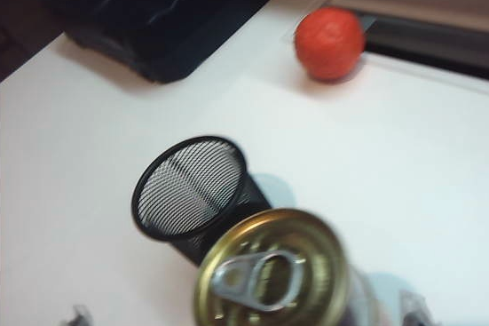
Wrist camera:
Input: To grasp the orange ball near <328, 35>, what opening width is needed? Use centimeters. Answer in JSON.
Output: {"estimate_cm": 6.9}
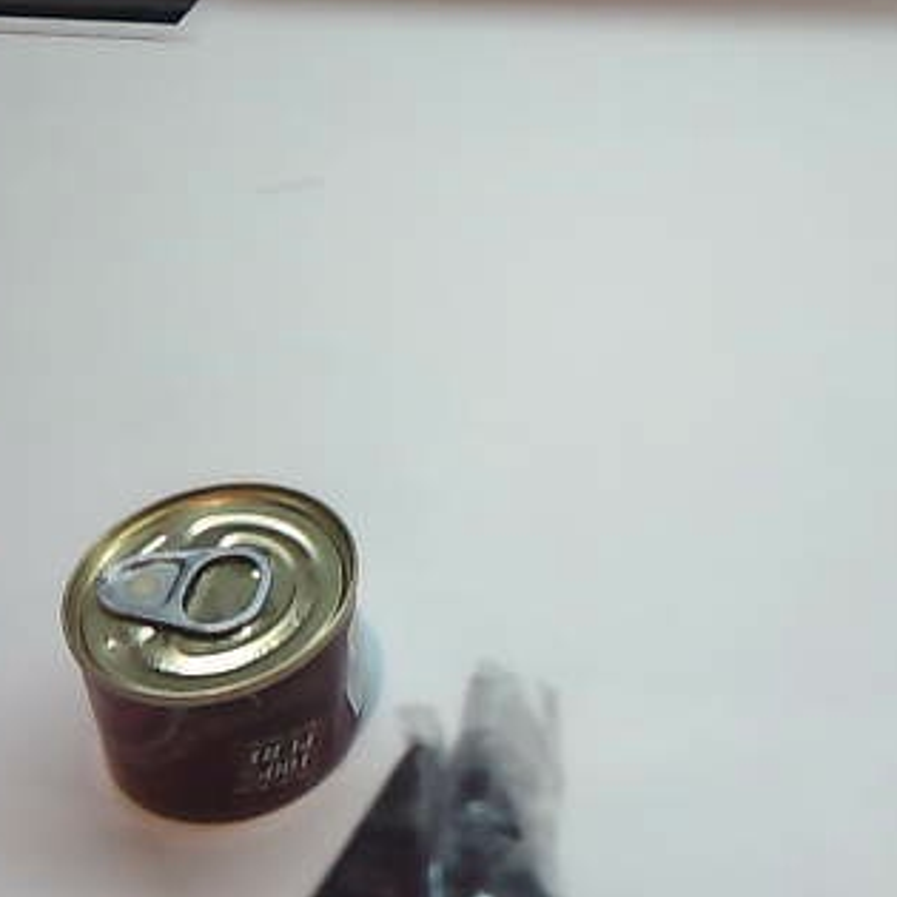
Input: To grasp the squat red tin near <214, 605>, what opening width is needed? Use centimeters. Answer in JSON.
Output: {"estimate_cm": 4.9}
